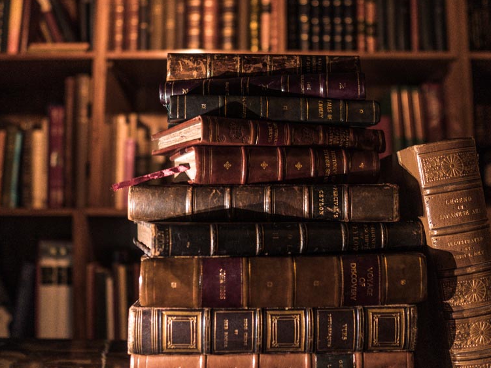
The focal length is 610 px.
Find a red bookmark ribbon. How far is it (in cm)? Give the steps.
Location: (150, 176)
Edge pixels: (112, 187), (189, 166)
Apparent size = √((189 - 112)² + (187 - 166)²) = 80 px
Real size ≈ 7.1 cm
Depth = focal length · real size / apparent size = 610 · 7.1 / 80 = 54.1 cm
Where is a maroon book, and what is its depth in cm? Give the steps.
Location: (265, 133)
Edge pixels: (156, 133), (382, 136)
Apparent size = √((382 - 156)² + (136 - 133)²) = 226 px
Real size ≈ 19.7 cm
Depth = focal length · real size / apparent size = 610 · 19.7 / 226 = 53.2 cm
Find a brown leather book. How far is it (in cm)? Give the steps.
Location: (283, 281)
Edge pixels: (139, 283), (424, 278)
Apparent size = √((424 - 139)² + (283 - 278)²) = 285 px
Real size ≈ 22.7 cm
Depth = focal length · real size / apparent size = 610 · 22.7 / 285 = 48.6 cm
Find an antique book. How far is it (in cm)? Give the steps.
Location: (270, 330)
Edge pixels: (129, 330), (414, 328)
Apparent size = √((414 - 129)² + (330 - 328)²) = 285 px
Real size ≈ 22.5 cm
Depth = focal length · real size / apparent size = 610 · 22.5 / 285 = 48.2 cm
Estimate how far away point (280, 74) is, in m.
0.559
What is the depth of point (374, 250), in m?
0.513
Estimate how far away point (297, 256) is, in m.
0.493
